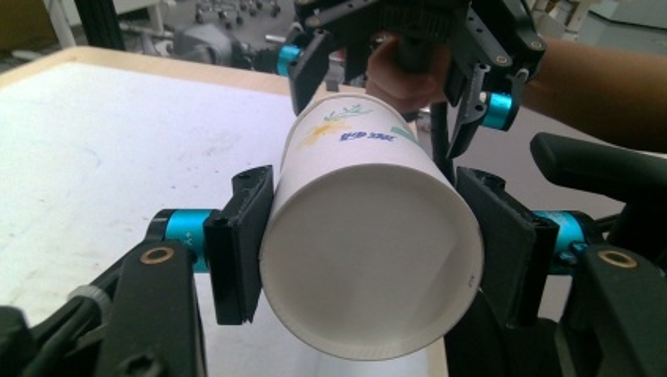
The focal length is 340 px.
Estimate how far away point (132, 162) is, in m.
0.33
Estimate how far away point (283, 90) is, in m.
0.52
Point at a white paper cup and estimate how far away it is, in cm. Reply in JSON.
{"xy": [372, 255], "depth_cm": 8.1}
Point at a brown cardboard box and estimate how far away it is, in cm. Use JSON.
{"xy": [25, 29], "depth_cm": 199.9}
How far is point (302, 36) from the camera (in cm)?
17.6
